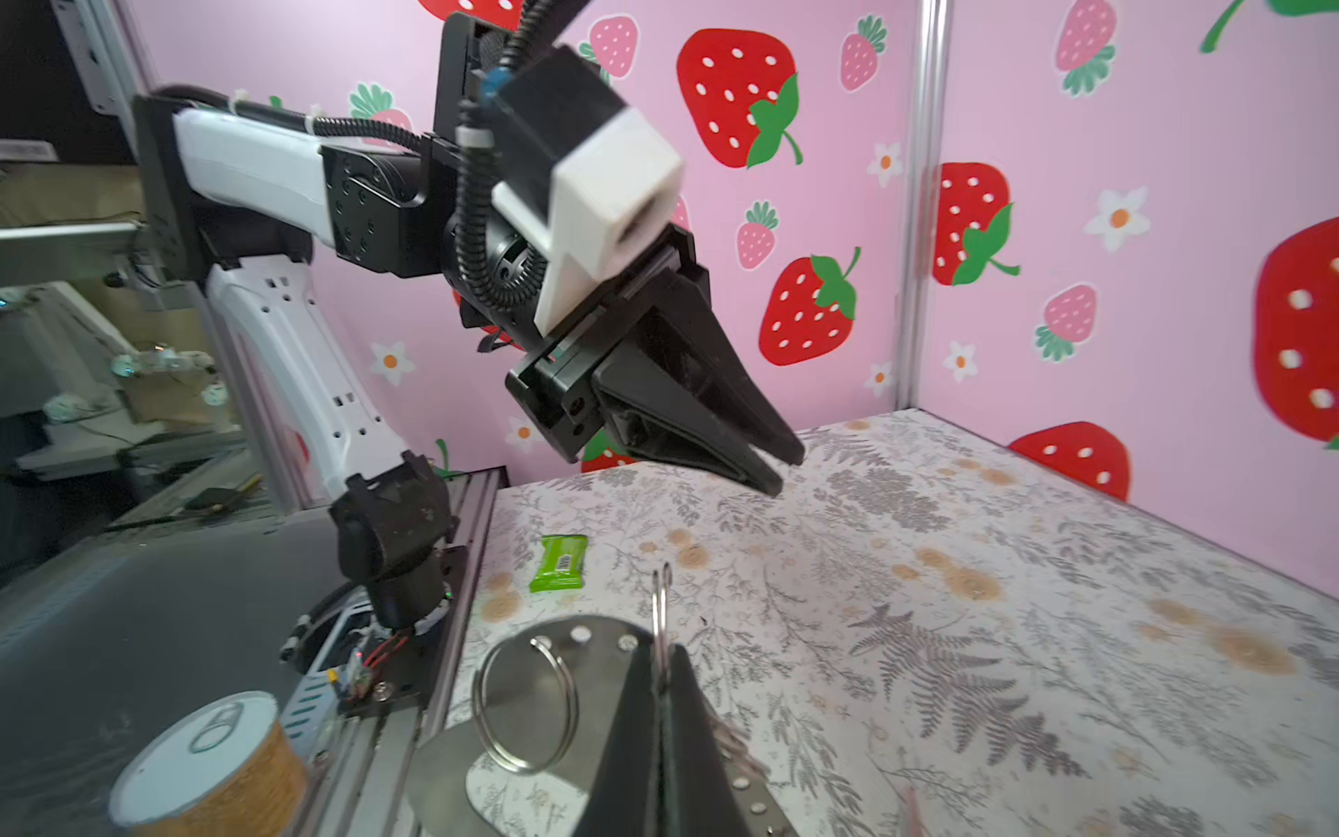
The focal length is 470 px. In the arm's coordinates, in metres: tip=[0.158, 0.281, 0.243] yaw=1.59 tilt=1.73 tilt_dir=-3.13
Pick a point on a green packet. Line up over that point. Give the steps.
Green packet: at (559, 563)
Where the gripper would land: below the picture
Gap right in the picture ≈ -0.121 m
Gap up in the picture ≈ 0.358 m
Picture right, in the arm's axes = (cos(yaw), sin(yaw)) = (cos(1.59), sin(1.59)) = (-0.019, 1.000)
Picture up, in the arm's axes = (-sin(yaw), cos(yaw)) = (-1.000, -0.019)
Move = gap right * picture right + gap up * picture up = -0.121 * (-0.019, 1.000) + 0.358 * (-1.000, -0.019) = (-0.356, -0.128) m
Target = tip + move = (0.158, 0.281) + (-0.356, -0.128) = (-0.198, 0.153) m
Length of the move = sqrt((-0.356)^2 + (-0.128)^2) = 0.378 m
Already lined up (within 0.02 m)? 0.378 >= 0.02, so no
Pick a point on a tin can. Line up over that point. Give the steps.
Tin can: at (210, 762)
Where the gripper would land: below the picture
Gap right in the picture ≈ -0.281 m
Gap up in the picture ≈ 0.134 m
Picture right, in the arm's axes = (cos(yaw), sin(yaw)) = (cos(1.59), sin(1.59)) = (-0.019, 1.000)
Picture up, in the arm's axes = (-sin(yaw), cos(yaw)) = (-1.000, -0.019)
Move = gap right * picture right + gap up * picture up = -0.281 * (-0.019, 1.000) + 0.134 * (-1.000, -0.019) = (-0.129, -0.284) m
Target = tip + move = (0.158, 0.281) + (-0.129, -0.284) = (0.029, -0.003) m
Length of the move = sqrt((-0.129)^2 + (-0.284)^2) = 0.312 m
Already lined up (within 0.02 m)? 0.312 >= 0.02, so no
